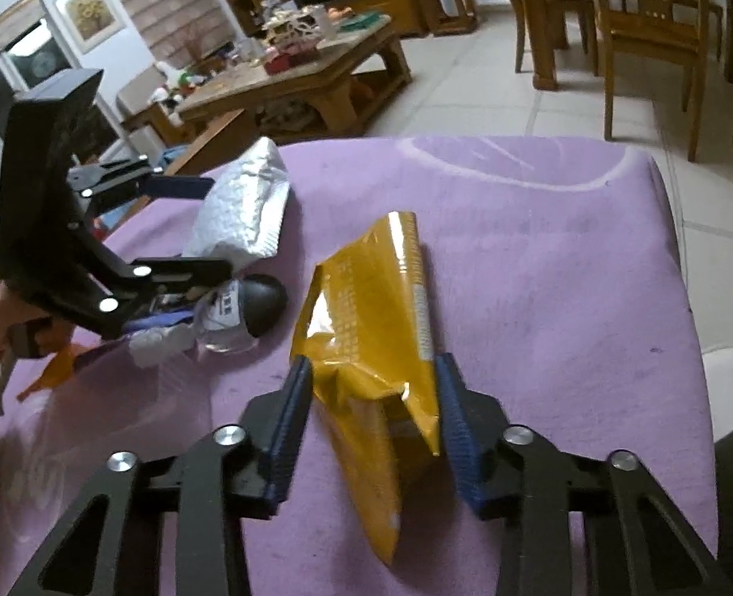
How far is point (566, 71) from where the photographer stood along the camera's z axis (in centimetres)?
162.1

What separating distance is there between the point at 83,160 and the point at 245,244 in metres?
3.869

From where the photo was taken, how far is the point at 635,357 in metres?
0.111

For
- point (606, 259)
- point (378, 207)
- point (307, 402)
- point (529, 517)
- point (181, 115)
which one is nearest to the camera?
point (529, 517)

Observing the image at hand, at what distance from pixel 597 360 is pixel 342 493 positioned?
108mm

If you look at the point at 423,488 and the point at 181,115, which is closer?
the point at 423,488

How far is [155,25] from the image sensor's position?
8.659 feet

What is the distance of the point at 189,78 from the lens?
272.4 cm

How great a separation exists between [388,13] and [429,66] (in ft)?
3.391

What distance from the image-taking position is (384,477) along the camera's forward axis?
10.3 cm

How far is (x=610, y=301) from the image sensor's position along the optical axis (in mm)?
128

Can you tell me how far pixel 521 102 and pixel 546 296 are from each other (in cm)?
186.8

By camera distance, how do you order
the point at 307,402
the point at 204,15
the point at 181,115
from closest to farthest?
the point at 307,402, the point at 181,115, the point at 204,15

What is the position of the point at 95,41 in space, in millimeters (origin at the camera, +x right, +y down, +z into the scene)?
(-2732, -2516, 2211)

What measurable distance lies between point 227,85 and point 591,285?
2453 millimetres

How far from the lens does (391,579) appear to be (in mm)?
99

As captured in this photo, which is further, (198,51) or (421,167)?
(198,51)

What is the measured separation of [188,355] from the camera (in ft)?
0.637

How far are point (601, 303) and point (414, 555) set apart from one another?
0.393ft

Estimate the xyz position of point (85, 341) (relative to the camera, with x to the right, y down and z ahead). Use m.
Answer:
(-0.246, 0.041, 0.252)

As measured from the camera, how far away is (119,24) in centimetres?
231.6

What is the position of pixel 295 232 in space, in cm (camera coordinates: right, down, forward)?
(-4.4, -4.0, 22.3)

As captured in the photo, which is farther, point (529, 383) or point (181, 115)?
point (181, 115)
